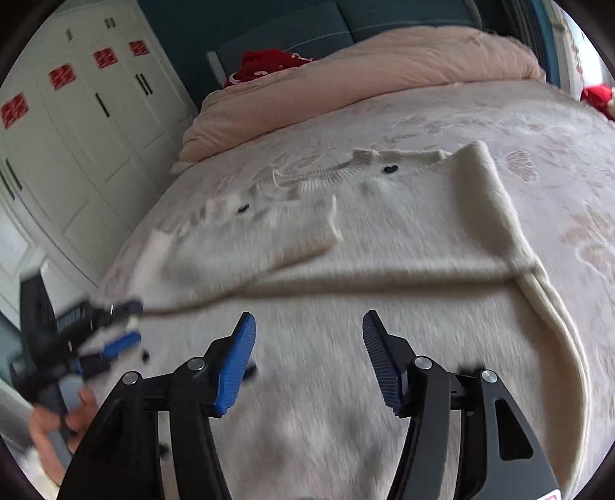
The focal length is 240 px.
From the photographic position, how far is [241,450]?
133 mm

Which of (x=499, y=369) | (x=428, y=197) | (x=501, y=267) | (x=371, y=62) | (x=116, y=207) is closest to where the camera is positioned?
(x=499, y=369)

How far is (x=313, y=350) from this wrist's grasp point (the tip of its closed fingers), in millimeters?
59

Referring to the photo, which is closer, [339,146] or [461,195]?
[461,195]

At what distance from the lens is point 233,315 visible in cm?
23.4

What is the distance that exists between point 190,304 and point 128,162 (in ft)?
4.637

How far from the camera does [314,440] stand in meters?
0.127

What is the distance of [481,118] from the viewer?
34.3cm

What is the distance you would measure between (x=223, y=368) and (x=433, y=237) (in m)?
0.194

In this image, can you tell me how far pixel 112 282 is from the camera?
1.486 ft

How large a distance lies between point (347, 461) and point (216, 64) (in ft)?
6.460

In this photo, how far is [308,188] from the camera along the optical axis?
0.347 m

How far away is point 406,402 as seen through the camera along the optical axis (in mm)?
63

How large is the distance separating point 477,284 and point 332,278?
0.120 meters

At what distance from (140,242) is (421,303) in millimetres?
663

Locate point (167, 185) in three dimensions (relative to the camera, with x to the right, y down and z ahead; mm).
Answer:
(-974, -497, 1365)

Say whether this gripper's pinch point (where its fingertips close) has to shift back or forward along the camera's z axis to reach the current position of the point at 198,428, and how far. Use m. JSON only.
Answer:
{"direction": "back", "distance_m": 0.082}

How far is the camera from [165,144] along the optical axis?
1338 mm

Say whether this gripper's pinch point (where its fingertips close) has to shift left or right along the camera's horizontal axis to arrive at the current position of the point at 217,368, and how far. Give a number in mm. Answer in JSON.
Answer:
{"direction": "left", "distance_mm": 34}

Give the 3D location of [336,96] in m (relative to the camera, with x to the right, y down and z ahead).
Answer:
(0.088, -0.527, 0.641)

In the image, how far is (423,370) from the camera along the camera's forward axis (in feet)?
0.224

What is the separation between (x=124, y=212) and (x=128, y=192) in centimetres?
12.9

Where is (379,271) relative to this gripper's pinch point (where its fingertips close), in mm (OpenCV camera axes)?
(55, -26, 55)

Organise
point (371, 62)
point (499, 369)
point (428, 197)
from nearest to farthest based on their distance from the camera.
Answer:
point (499, 369)
point (428, 197)
point (371, 62)

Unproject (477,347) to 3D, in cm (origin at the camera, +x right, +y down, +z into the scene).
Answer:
(11.7, 6.2, 12.7)

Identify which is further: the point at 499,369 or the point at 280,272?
the point at 280,272

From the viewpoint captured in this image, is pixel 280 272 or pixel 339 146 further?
pixel 339 146
